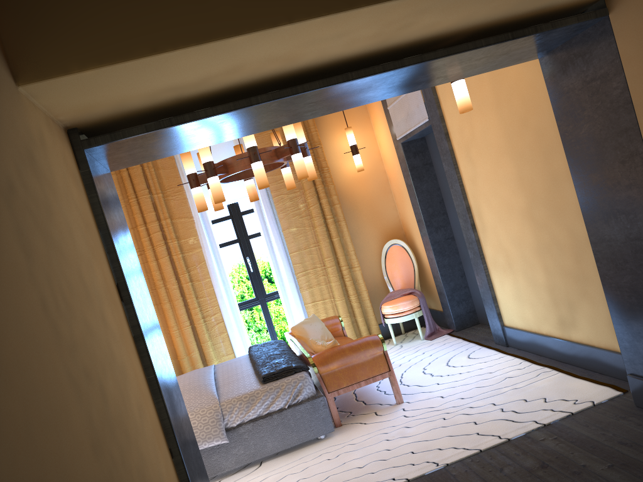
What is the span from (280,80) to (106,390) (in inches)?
57.1

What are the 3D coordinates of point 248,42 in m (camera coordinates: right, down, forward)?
(-0.24, -0.69, 1.83)

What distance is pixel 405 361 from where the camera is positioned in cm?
556

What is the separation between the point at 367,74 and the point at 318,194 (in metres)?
4.13

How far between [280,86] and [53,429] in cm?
180

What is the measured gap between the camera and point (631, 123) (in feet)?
8.85

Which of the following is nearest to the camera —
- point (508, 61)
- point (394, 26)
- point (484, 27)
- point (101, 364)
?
point (101, 364)

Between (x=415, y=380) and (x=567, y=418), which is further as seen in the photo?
(x=415, y=380)

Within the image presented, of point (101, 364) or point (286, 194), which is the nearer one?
point (101, 364)

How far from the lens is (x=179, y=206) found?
622cm

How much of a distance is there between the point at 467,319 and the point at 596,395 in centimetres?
263

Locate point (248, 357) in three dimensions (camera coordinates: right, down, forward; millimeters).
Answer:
(-699, 1001, 5319)

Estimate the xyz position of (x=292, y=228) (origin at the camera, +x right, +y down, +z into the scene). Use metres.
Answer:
(-0.33, -0.29, 6.47)

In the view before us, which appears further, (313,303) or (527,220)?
(313,303)

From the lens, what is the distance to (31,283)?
1.22 meters

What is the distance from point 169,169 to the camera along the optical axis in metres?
6.20

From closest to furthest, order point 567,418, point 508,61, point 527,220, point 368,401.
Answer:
1. point 508,61
2. point 567,418
3. point 527,220
4. point 368,401

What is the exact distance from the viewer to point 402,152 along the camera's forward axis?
20.0 ft

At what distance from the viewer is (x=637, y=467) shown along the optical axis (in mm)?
2677

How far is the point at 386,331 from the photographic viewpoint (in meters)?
6.81

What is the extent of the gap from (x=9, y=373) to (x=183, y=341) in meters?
5.37

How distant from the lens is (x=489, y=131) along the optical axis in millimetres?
4350

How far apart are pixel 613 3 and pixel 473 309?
13.2ft
